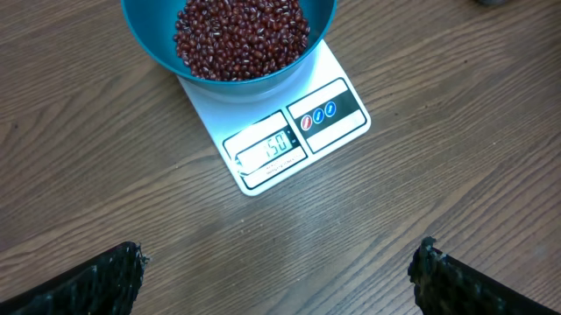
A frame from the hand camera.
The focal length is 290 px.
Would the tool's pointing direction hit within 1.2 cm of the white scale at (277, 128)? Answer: No.
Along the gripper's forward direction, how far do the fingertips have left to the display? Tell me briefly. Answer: 19.2 cm.
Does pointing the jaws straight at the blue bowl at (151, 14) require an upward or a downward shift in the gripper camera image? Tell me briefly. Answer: Go up.
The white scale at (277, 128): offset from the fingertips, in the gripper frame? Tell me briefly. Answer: It's 0.4 cm left, 2.7 cm down and 20.1 cm forward.
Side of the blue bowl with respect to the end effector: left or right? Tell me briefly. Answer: Confirmed: left.
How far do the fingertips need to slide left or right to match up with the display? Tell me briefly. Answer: Something like 0.6 cm left.
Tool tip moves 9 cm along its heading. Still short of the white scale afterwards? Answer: Yes.
